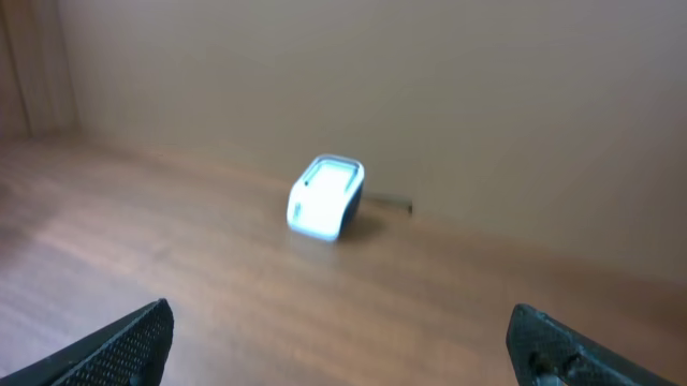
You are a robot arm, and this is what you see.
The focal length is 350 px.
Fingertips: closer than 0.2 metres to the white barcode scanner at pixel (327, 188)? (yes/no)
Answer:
no
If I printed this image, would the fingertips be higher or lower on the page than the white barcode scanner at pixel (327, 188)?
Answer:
lower
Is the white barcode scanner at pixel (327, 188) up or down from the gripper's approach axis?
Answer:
down
